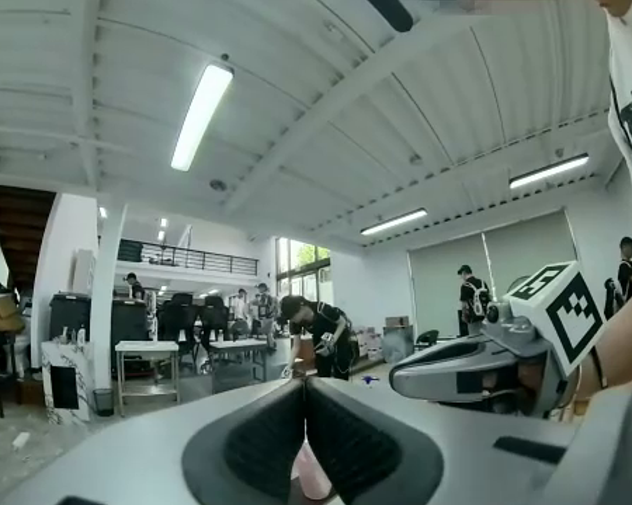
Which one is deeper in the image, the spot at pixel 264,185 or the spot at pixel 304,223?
For the spot at pixel 304,223 versus the spot at pixel 264,185, the deeper object is the spot at pixel 304,223.
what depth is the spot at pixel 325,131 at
The range from the camera to the spot at pixel 325,131 is 2.32 m.
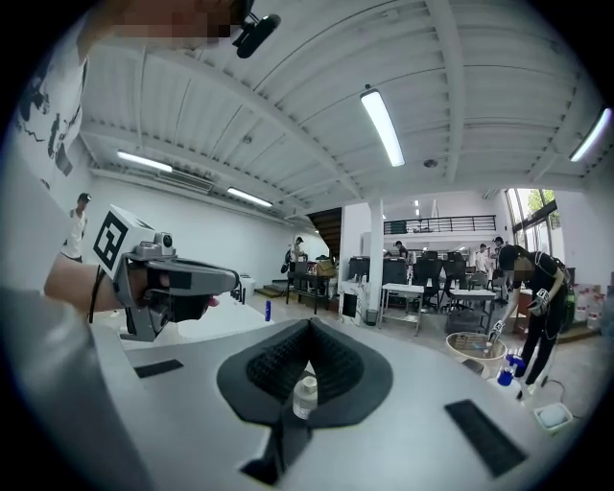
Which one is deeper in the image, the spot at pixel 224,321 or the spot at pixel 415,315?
For the spot at pixel 415,315 versus the spot at pixel 224,321, the deeper object is the spot at pixel 415,315.
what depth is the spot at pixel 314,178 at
The range from the camera to the spot at pixel 314,178 is 3.28 m.
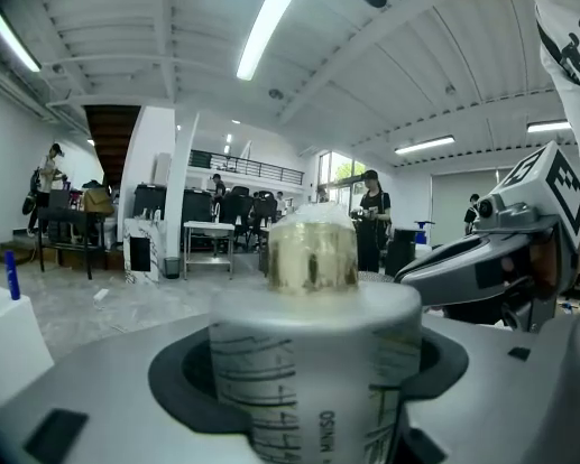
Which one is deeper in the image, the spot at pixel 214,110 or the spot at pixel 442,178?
For the spot at pixel 442,178 versus the spot at pixel 214,110, the deeper object is the spot at pixel 442,178.
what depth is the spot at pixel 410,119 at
The range from the camera to the spot at pixel 410,119 is 2.45 m.
